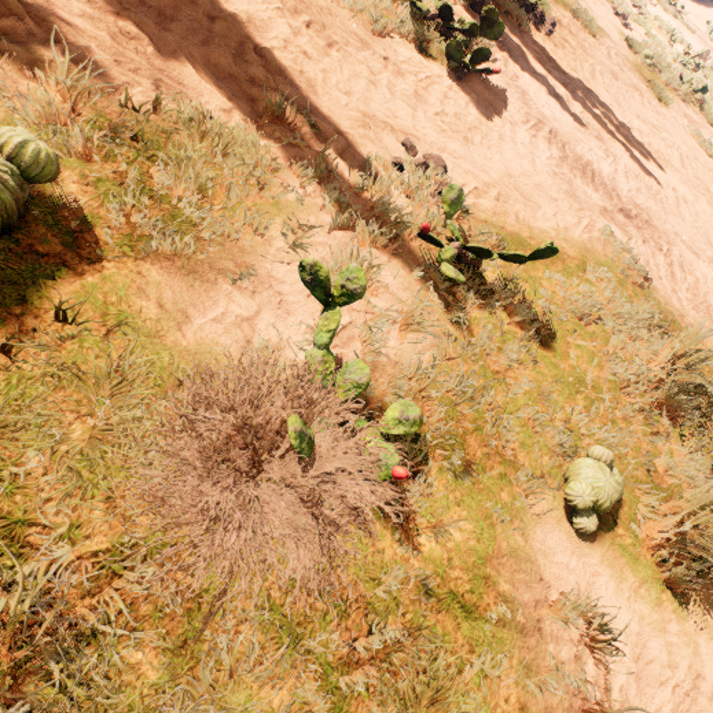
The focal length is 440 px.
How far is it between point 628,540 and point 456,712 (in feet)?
4.71

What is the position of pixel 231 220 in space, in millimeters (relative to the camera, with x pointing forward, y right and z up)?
(2156, -591, 644)

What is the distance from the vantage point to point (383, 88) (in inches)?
141

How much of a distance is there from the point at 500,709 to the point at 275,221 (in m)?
2.36

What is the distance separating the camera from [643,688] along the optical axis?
1918 mm

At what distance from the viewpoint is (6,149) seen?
1.48 metres

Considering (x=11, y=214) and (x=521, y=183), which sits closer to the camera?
(x=11, y=214)

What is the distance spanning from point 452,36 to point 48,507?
5146 millimetres

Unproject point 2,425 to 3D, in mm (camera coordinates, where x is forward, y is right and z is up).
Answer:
(1265, -985, -195)

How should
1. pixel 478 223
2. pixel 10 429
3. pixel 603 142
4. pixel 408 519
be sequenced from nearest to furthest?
pixel 10 429
pixel 408 519
pixel 478 223
pixel 603 142

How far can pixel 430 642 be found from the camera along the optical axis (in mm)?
1519

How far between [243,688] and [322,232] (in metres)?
2.03

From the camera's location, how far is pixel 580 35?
788cm

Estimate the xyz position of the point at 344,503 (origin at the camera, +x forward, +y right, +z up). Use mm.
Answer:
(1512, -40, -514)

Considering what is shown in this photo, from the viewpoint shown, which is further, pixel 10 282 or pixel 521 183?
pixel 521 183

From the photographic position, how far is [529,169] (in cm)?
410

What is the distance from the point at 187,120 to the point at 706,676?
380cm

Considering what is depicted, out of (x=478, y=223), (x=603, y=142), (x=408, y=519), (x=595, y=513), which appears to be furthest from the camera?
(x=603, y=142)

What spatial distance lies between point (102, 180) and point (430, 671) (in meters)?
2.25

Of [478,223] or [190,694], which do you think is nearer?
[190,694]

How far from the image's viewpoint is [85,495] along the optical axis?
1.26 metres

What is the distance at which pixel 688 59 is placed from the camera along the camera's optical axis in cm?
1117

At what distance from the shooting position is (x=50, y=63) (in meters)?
2.08
